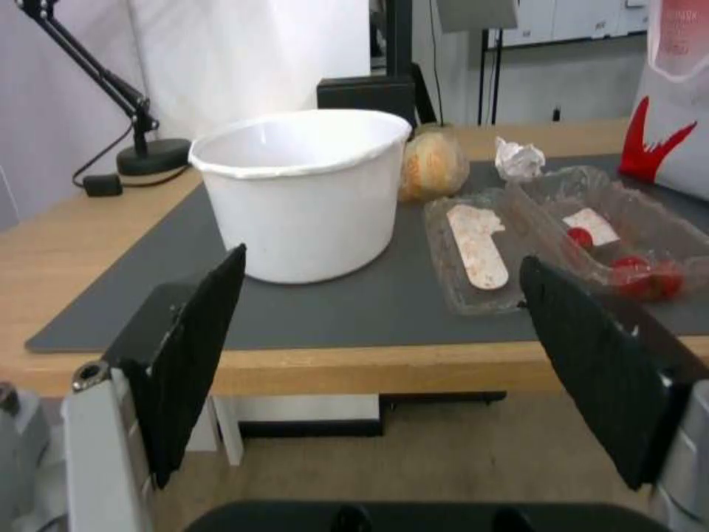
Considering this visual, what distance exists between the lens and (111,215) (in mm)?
556

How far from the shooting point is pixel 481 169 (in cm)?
58.1

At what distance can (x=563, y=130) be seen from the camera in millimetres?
757

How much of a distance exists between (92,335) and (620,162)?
689 millimetres

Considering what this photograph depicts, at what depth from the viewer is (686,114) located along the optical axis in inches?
15.87

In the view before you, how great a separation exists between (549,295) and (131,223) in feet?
1.864

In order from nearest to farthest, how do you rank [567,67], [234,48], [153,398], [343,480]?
[153,398]
[234,48]
[343,480]
[567,67]

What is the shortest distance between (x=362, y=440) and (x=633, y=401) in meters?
1.267

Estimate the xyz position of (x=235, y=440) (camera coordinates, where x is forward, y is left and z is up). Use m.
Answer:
(1.219, 0.402, -0.440)

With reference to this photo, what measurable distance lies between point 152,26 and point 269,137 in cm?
60.6

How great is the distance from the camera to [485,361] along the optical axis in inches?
10.13

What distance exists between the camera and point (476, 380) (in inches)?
10.30

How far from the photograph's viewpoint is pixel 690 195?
0.436 meters

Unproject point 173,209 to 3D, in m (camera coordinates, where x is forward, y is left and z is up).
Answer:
(0.552, 0.279, 0.068)

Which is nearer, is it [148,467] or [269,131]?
[148,467]

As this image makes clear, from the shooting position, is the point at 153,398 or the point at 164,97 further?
the point at 164,97

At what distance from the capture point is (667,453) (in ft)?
0.250

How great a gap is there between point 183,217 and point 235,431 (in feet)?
2.787

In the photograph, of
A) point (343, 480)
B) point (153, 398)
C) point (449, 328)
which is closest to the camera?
point (153, 398)

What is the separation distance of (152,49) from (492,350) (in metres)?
0.941

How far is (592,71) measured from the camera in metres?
2.971

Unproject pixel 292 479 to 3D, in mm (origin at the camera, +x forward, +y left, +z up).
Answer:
(1177, 203, -522)

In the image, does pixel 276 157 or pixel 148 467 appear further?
pixel 276 157
